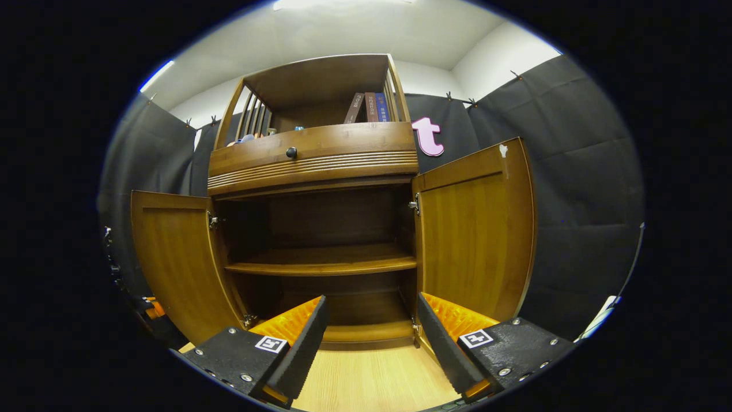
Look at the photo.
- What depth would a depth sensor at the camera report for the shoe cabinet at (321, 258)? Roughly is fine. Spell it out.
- Fifty-six centimetres
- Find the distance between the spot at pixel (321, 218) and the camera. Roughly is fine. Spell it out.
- Eighty centimetres
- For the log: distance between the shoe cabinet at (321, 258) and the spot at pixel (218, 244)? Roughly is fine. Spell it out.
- Thirty-four centimetres
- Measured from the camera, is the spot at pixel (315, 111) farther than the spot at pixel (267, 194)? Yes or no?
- Yes
